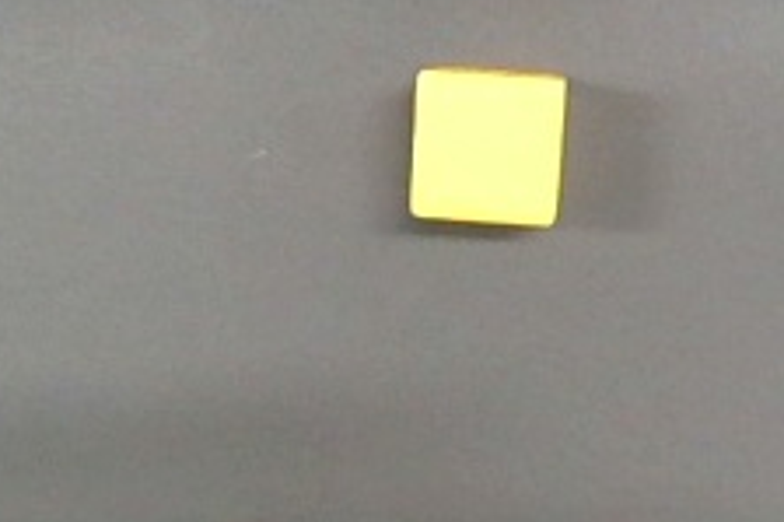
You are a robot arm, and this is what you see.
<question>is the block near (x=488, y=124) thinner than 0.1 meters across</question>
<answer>yep</answer>
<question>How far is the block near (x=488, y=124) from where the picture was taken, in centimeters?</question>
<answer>45.9 centimeters</answer>
